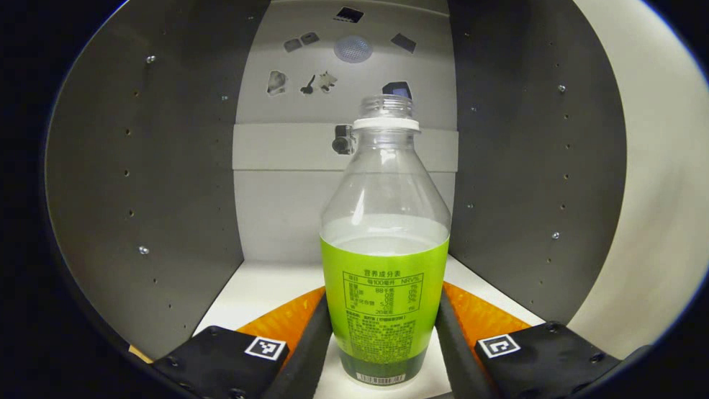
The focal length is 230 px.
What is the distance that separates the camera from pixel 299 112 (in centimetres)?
32.7

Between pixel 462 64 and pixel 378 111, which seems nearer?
pixel 378 111

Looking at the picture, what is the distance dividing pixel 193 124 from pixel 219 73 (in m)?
0.098

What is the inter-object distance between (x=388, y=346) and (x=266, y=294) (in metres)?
0.217

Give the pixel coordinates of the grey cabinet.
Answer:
(153, 171)

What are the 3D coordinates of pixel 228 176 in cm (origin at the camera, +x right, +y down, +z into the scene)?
(-19.1, -3.4, 30.8)

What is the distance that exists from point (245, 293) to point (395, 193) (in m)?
0.270

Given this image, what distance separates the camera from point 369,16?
11.93 inches

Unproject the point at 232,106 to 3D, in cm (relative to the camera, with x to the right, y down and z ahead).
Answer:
(-19.3, -15.4, 29.2)

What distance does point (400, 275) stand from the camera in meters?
0.090

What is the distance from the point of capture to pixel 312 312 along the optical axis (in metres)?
0.112

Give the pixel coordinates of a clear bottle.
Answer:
[384, 258]

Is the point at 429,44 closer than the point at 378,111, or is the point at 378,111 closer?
the point at 378,111

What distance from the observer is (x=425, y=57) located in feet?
1.087

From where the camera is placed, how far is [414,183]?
9.9 cm

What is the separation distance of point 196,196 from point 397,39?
428 millimetres

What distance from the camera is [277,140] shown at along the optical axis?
32.3 centimetres

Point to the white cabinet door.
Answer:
(657, 171)

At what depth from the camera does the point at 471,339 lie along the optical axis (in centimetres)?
7.3

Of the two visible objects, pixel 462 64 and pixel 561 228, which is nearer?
pixel 561 228
